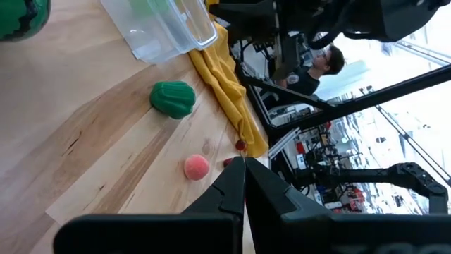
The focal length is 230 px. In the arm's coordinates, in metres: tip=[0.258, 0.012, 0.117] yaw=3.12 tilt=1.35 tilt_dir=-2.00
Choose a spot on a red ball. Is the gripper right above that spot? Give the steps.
Red ball: pixel (196, 165)
Going straight down, the gripper lands at: (70, 225)
Gap right in the picture ≈ 0.112 m
Gap up in the picture ≈ 0.113 m
Picture right, in the arm's axes = (cos(yaw), sin(yaw)) = (cos(3.12), sin(3.12)) = (-1.000, 0.022)
Picture up, in the arm's axes = (-sin(yaw), cos(yaw)) = (-0.022, -1.000)
Move = gap right × picture right + gap up × picture up = 0.112 × (-1.000, 0.022) + 0.113 × (-0.022, -1.000) = (-0.114, -0.111) m
Target = tip + move = (0.258, 0.012) + (-0.114, -0.111) = (0.144, -0.099) m
Distance to move = √((-0.114)² + (-0.111)²) = 0.159 m
Lined up (within 0.02 m)? 0.159 ≥ 0.02, so no
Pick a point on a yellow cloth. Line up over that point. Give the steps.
Yellow cloth: pixel (213, 62)
Going straight down, the gripper lands at: (70, 225)
Gap right in the picture ≈ 0.126 m
Gap up in the picture ≈ 0.395 m
Picture right, in the arm's axes = (cos(yaw), sin(yaw)) = (cos(3.12), sin(3.12)) = (-1.000, 0.022)
Picture up, in the arm's axes = (-sin(yaw), cos(yaw)) = (-0.022, -1.000)
Move = gap right × picture right + gap up × picture up = 0.126 × (-1.000, 0.022) + 0.395 × (-0.022, -1.000) = (-0.135, -0.392) m
Target = tip + move = (0.258, 0.012) + (-0.135, -0.392) = (0.123, -0.380) m
Distance to move = √((-0.135)² + (-0.392)²) = 0.415 m
Already lined up (within 0.02 m)? 0.415 ≥ 0.02, so no
